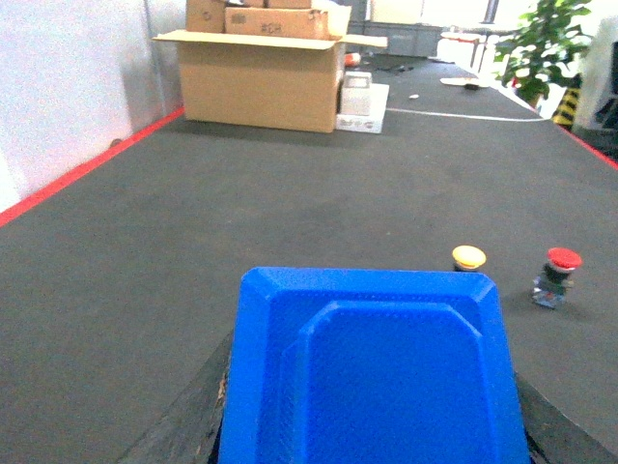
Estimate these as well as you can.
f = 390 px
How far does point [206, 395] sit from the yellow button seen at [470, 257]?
Close to 47.8 cm.
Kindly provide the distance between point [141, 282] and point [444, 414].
They're about 55.7 cm apart.
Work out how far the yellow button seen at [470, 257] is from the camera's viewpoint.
Roughly 49.3 cm from the viewpoint.
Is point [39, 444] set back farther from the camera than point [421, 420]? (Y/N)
Y
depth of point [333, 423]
The depth is 6.2 cm.
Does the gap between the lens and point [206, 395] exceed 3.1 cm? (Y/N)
Y
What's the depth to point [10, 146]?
Estimated at 71.2 cm.
